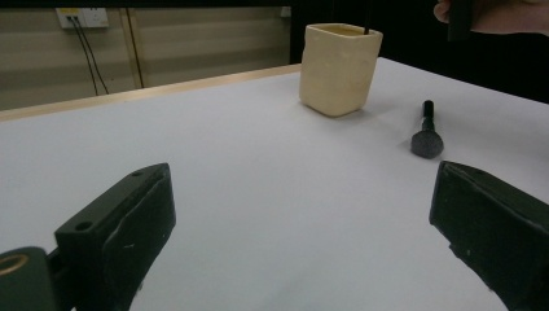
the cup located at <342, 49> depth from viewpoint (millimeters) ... 337
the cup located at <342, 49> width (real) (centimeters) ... 9.7
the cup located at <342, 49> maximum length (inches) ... 5.3
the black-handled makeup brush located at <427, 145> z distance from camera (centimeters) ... 31.4
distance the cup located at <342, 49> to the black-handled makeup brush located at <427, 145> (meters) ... 0.149
